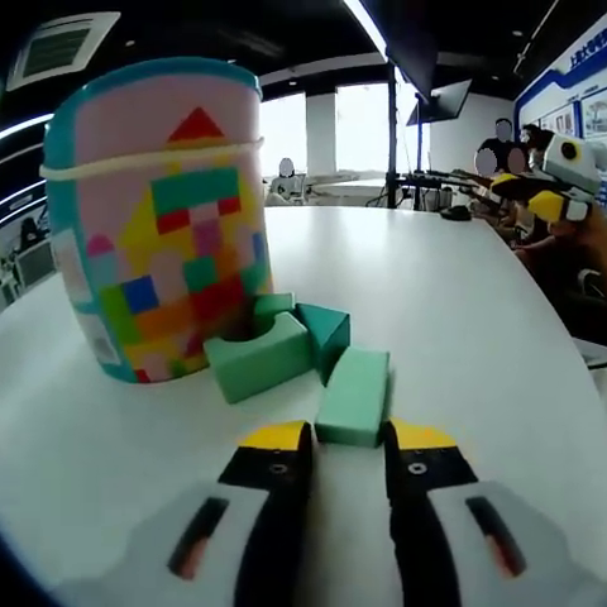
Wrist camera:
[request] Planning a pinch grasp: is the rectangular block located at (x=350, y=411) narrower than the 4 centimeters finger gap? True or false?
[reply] true
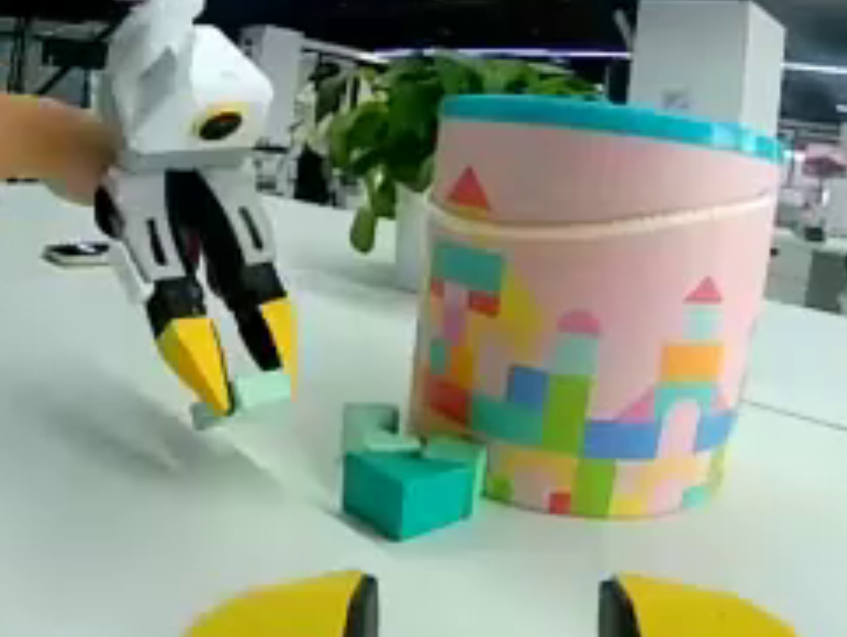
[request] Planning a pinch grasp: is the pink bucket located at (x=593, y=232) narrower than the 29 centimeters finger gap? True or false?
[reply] true
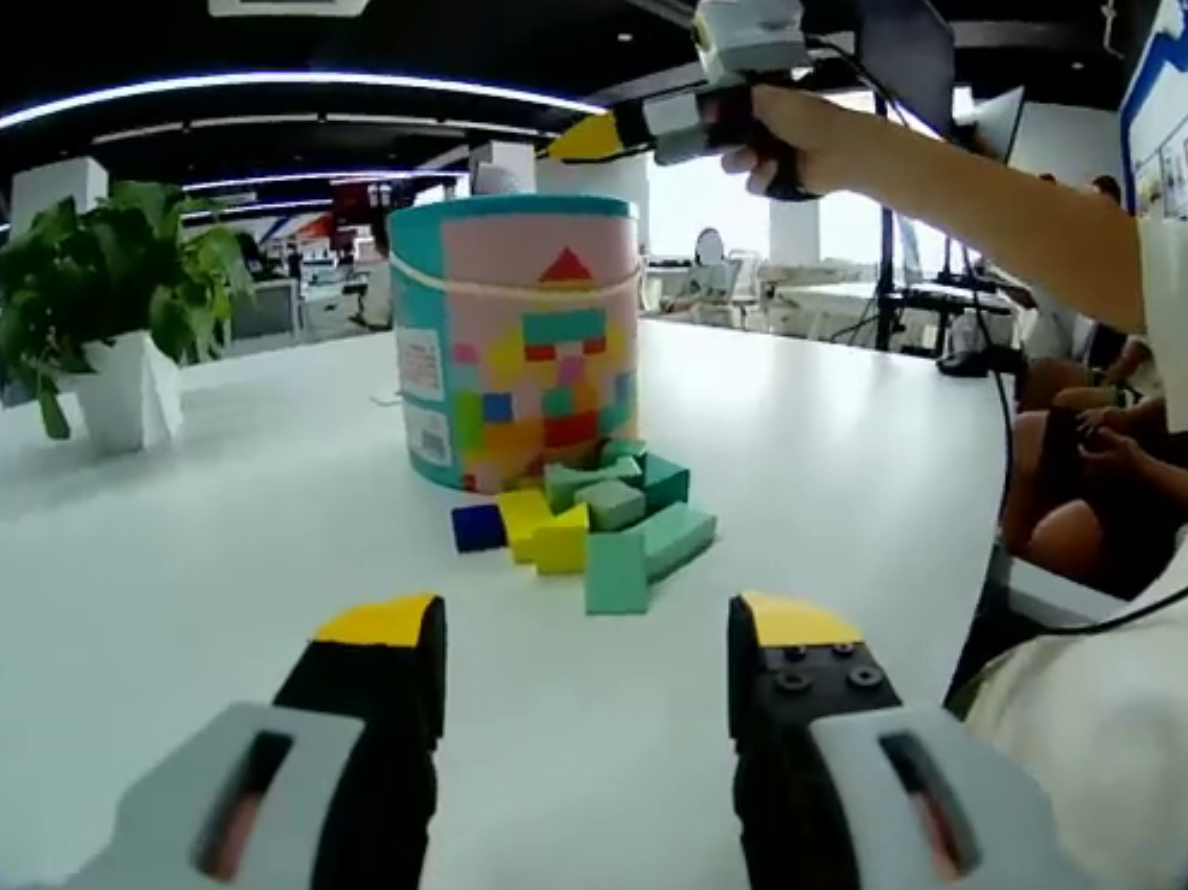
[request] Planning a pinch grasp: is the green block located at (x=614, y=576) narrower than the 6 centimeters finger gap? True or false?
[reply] true
